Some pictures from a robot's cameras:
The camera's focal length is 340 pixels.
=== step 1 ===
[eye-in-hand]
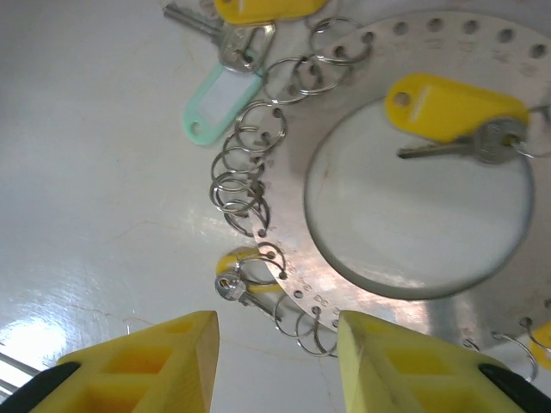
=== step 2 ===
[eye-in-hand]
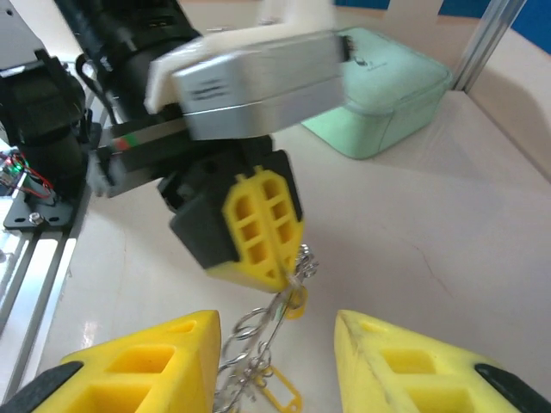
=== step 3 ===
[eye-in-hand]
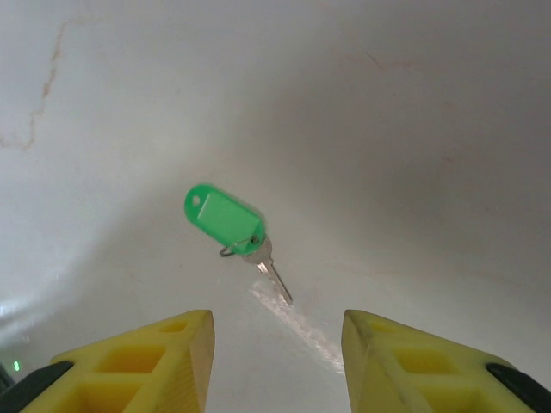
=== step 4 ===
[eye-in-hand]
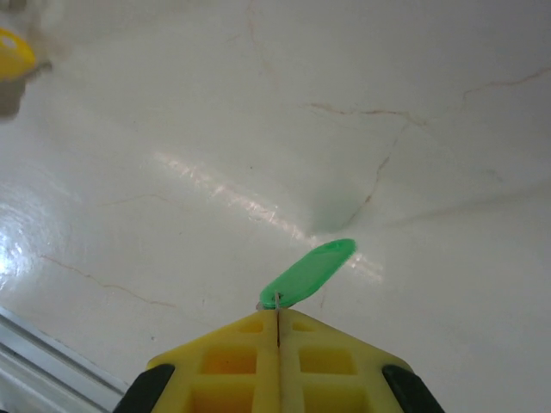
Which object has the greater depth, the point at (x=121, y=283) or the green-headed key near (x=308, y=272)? point at (x=121, y=283)
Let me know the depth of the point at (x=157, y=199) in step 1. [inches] 7.0
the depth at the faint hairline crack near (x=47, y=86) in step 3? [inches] 8.5
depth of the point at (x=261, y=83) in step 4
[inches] 5.3
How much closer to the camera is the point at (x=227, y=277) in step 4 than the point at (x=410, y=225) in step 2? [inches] 11.1
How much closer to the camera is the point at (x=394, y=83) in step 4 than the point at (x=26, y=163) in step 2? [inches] 10.8
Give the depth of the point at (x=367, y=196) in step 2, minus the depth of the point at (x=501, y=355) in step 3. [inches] 13.8
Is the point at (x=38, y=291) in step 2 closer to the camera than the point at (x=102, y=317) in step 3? no
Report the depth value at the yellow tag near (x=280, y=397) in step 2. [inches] 11.7
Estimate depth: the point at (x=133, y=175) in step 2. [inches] 5.1
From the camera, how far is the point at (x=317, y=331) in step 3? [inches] 6.2
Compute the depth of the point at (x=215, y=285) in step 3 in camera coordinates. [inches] 7.0
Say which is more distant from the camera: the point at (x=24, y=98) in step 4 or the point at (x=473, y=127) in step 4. point at (x=24, y=98) in step 4
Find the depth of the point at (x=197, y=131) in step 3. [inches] 6.9
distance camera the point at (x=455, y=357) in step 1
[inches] 2.6
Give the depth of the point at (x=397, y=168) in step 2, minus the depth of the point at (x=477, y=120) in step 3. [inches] 15.9
